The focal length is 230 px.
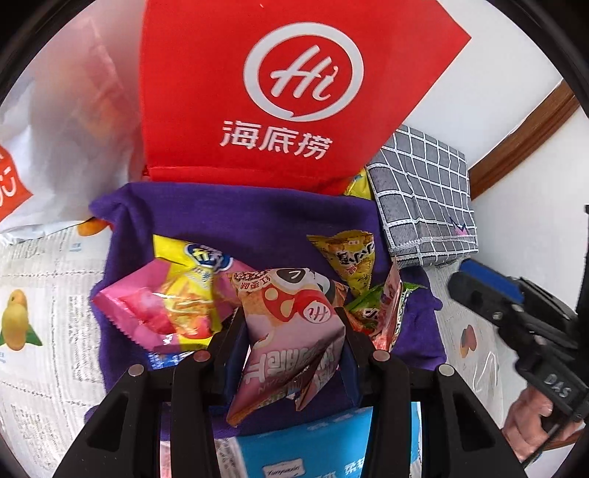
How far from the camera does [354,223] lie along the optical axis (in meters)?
0.26

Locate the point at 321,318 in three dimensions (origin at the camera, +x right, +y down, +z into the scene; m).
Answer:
(0.013, 0.025, 0.087)

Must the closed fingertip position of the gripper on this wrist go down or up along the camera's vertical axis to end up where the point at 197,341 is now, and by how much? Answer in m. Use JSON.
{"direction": "down", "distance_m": 0.024}

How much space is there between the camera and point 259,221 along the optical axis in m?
0.22

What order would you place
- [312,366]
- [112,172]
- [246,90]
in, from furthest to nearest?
[112,172] > [246,90] > [312,366]

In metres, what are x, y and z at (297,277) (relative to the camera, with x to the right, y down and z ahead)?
(0.004, 0.011, 0.109)

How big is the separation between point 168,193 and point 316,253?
0.520 feet

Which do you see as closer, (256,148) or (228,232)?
(256,148)

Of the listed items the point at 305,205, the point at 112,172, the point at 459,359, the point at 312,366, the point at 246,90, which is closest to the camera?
the point at 312,366

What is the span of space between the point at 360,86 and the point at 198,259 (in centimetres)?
17.3

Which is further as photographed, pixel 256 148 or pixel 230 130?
pixel 256 148

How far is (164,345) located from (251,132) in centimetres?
17.1

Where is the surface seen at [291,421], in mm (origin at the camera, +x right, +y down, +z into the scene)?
(1, 119, 130)

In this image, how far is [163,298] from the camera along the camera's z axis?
0.407ft

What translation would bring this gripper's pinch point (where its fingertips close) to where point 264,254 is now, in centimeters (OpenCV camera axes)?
(-2.4, -3.5, 8.6)

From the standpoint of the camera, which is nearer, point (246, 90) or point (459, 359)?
point (246, 90)

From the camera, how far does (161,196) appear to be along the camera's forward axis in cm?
17.5

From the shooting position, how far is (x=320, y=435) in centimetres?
11.3

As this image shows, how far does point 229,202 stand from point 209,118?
8.5 cm

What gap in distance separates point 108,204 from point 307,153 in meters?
0.18

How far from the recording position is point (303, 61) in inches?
4.17

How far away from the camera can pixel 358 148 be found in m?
0.19

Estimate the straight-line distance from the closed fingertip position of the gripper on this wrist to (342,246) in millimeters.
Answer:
104

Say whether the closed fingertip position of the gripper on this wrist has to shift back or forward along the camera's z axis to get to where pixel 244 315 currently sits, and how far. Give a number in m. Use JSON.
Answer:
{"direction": "back", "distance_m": 0.030}

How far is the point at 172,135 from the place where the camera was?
0.14 meters

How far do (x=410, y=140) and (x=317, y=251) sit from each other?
25.7cm

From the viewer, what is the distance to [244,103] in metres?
0.13
